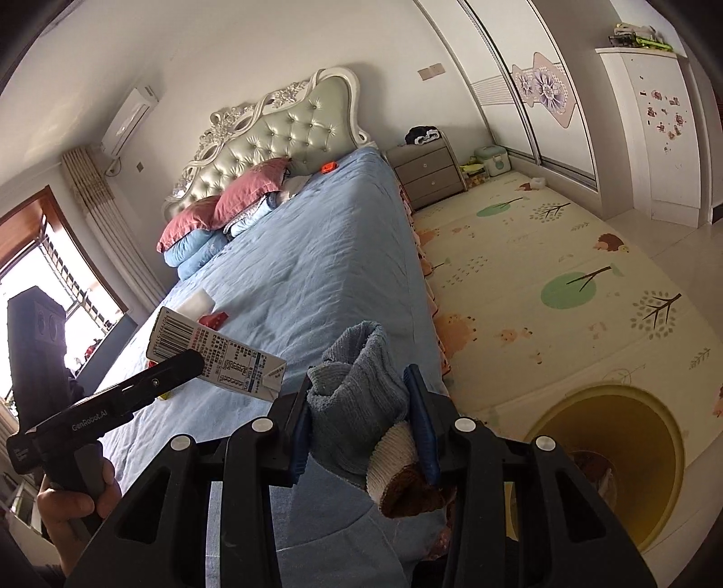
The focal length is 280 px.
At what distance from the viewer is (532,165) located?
1.291m

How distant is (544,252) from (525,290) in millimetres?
227

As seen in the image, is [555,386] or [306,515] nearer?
[306,515]

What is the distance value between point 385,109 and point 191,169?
67.17 inches

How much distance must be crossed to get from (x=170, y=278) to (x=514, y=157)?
3.193 meters

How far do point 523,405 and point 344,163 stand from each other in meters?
1.499

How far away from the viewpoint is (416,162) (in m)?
1.585

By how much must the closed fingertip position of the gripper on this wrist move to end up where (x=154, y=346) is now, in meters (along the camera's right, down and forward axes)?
(-0.135, -0.009, 0.014)

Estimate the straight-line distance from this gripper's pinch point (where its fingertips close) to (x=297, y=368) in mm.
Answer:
136

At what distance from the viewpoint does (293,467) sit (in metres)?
0.065

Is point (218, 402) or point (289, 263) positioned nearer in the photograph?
point (218, 402)

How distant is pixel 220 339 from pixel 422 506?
168mm

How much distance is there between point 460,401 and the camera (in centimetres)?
67.0

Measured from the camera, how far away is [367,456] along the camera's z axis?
95mm

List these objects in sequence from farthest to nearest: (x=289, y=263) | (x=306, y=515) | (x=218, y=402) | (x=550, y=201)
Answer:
(x=550, y=201), (x=289, y=263), (x=218, y=402), (x=306, y=515)

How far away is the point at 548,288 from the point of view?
76.5 centimetres

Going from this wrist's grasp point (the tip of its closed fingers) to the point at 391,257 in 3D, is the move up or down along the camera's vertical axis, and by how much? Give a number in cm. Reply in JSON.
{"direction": "up", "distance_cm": 13.3}

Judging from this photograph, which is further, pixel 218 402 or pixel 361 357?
pixel 218 402

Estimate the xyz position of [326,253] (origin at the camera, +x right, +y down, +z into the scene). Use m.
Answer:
(-0.056, -0.087, 0.464)

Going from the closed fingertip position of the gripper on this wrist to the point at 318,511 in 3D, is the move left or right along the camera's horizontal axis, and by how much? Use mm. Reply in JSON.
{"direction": "left", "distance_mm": 27}

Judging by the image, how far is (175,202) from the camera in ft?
6.839

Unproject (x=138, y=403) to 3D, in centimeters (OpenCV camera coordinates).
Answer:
(-12.3, 5.5, 11.1)

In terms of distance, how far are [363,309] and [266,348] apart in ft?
0.416

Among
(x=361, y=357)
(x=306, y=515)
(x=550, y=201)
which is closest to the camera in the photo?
(x=361, y=357)

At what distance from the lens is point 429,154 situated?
1540 millimetres

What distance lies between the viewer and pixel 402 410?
10.2 centimetres

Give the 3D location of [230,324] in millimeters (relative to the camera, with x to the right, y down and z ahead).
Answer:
(-220, 34, 436)
